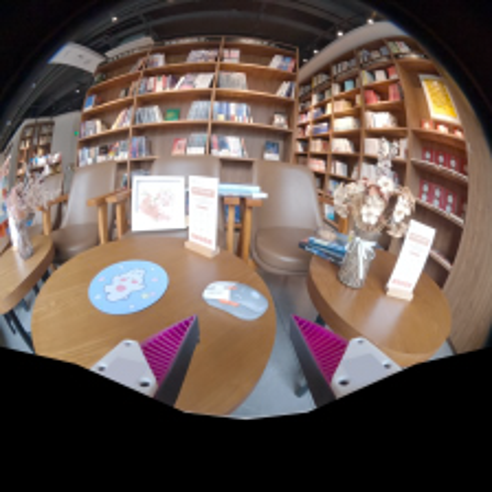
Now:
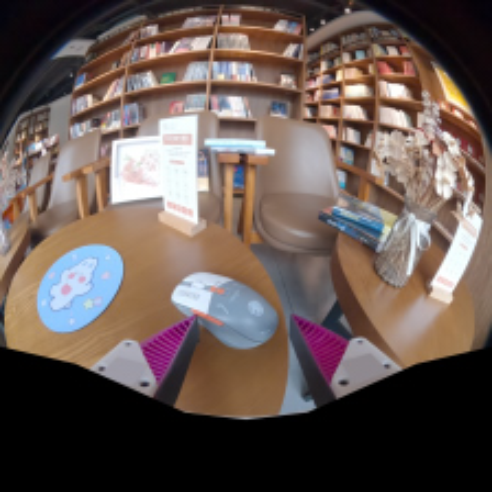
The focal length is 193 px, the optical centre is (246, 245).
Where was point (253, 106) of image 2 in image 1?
[249, 146]
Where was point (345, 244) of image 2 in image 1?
[317, 263]
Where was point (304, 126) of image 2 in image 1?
[293, 168]
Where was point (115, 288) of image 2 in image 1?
[164, 287]
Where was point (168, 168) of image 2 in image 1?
[194, 210]
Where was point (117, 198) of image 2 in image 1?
[136, 227]
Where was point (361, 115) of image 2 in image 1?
[348, 148]
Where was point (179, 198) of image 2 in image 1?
[201, 232]
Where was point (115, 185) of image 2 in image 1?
[134, 216]
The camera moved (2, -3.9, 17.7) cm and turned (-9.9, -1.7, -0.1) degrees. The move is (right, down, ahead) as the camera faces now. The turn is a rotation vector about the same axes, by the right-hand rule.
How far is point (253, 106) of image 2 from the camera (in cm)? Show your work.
In image 1: (249, 146)
Lens distortion: too large to triangulate
Depth ≈ 157.8 cm
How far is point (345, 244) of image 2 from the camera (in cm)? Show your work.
In image 1: (317, 263)
Lens distortion: too large to triangulate
Depth ≈ 36.8 cm
